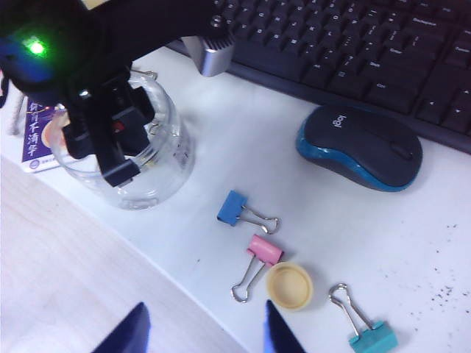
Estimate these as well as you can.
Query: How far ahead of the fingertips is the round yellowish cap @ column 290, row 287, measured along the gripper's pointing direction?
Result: 0.102 m
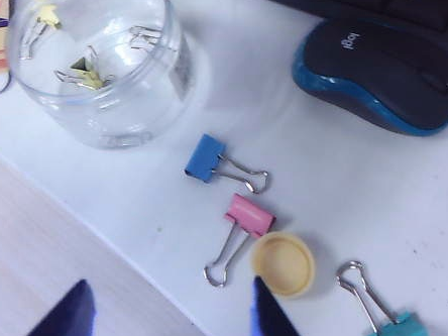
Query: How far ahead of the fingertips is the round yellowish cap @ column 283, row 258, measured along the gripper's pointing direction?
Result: 0.104 m
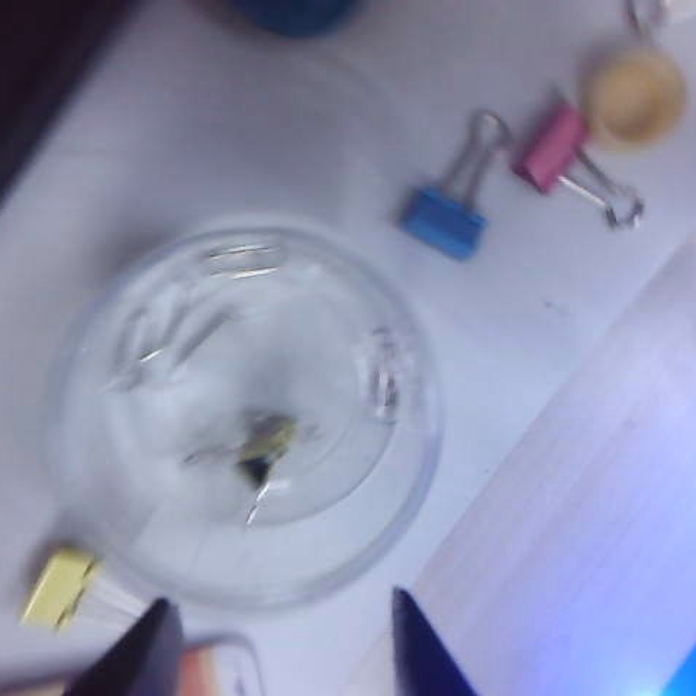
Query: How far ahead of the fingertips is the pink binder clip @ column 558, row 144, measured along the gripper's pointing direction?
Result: 0.165 m
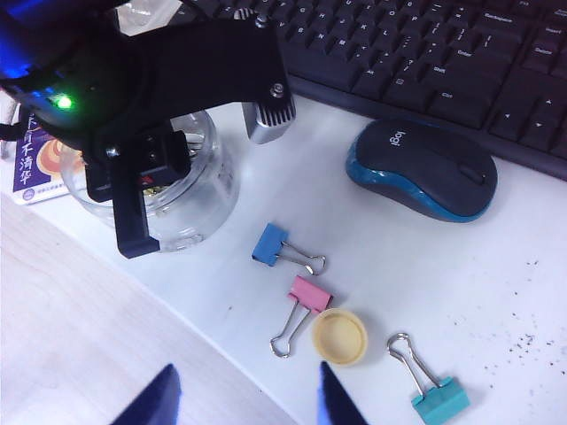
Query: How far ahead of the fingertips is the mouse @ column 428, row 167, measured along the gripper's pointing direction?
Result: 0.167 m
